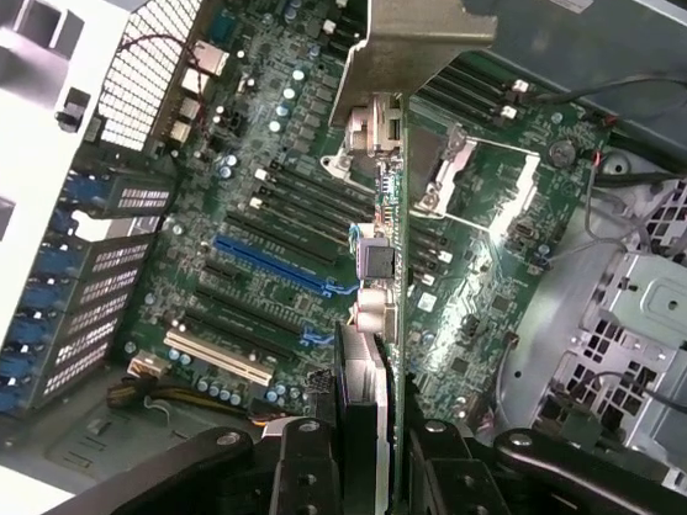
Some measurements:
- Please determine how far apart the green motherboard seen at (248, 171) and the spot at (254, 415) are. (Unit: centimetres)
- Looks like 18.1 centimetres.
- What's the depth of the spot at (254, 415) in this frame, in centimetres?
- Somewhere near 35.4 centimetres.
- distance from camera to the spot at (217, 286), in centimetres?
- Its depth is about 37.2 centimetres.
- What's the camera's distance to the green motherboard seen at (248, 171), in centimetres?
- Looks like 36.3 centimetres.
- Relative to the spot at (613, 302), how far back does the spot at (201, 134) sit, in centimetres?
- Roughly 5.0 centimetres.
- Looking at this photo, is the spot at (268, 141) farther from the camera than the spot at (174, 500)? True or false?
- True.
- If I drew a straight line from the spot at (217, 286) to the spot at (174, 500), how long would it be, in centimetres?
- I'd say 29.5 centimetres.
- How much distance lies between the spot at (338, 41) and the spot at (268, 141), point to point, in centimetres?
- Somewhere around 9.0 centimetres.
